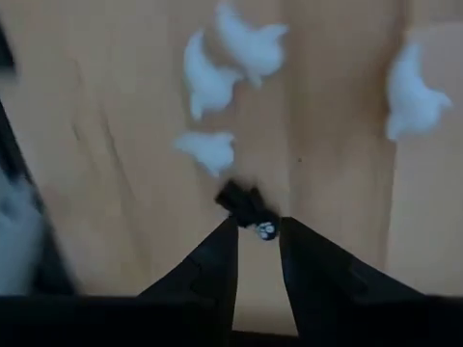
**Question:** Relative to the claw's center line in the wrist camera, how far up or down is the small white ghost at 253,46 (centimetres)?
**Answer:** That's 6.0 centimetres up, gripper frame.

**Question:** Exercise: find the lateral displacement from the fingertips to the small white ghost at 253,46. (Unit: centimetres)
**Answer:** Best guess: 0.2 centimetres to the left.

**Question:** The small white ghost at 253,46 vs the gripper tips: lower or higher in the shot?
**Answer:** In the shot, the small white ghost at 253,46 appears higher than the gripper tips.

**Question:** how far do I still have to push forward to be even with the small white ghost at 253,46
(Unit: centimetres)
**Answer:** About 3.4 centimetres.

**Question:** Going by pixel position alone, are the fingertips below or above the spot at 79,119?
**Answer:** In the image, the fingertips are below the spot at 79,119.

